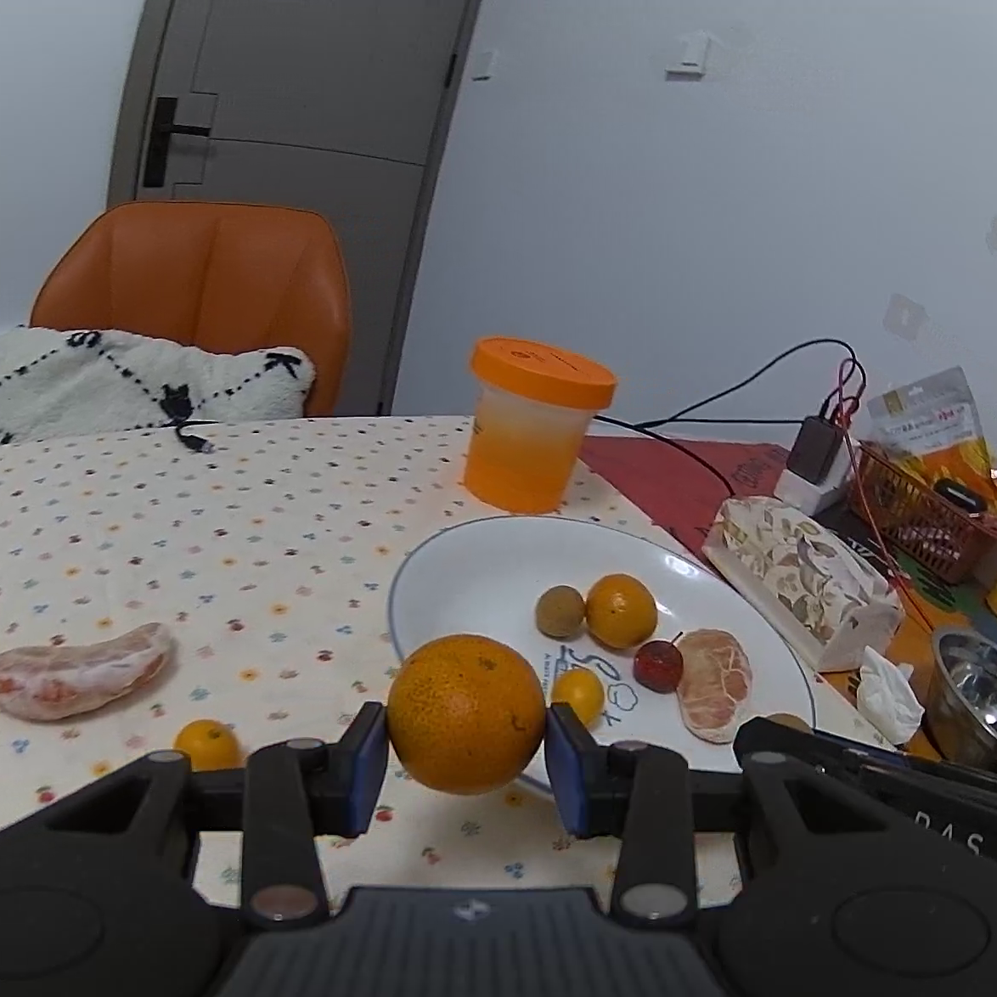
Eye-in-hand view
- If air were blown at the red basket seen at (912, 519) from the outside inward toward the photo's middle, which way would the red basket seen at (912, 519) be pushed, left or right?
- left
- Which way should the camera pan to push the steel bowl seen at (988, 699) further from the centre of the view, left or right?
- left
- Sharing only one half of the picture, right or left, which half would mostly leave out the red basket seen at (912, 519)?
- left
